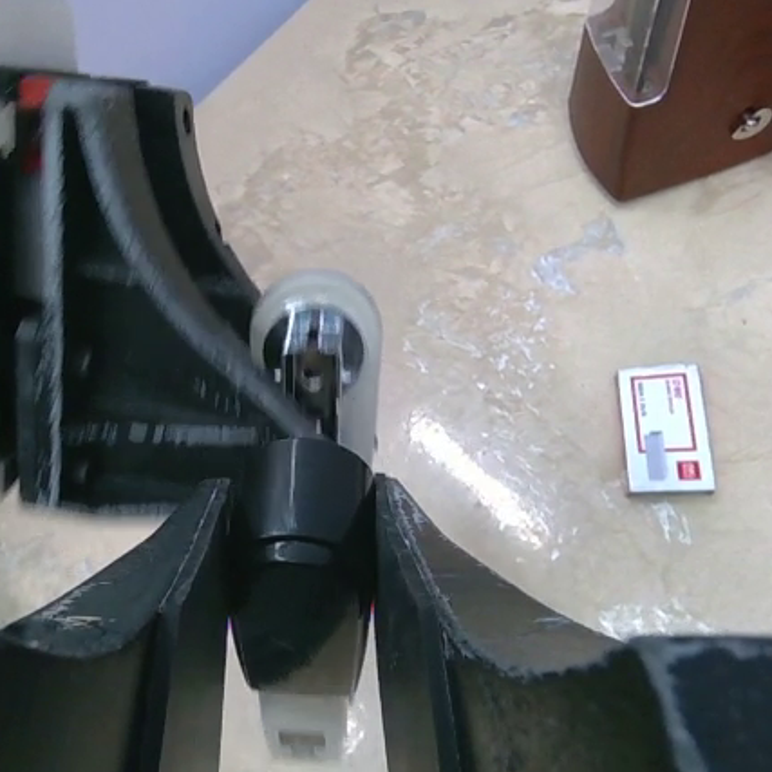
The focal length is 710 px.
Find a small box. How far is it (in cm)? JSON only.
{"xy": [662, 398], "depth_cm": 36.5}
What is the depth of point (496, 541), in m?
0.38
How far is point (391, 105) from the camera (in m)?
0.53
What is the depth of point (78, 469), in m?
0.17
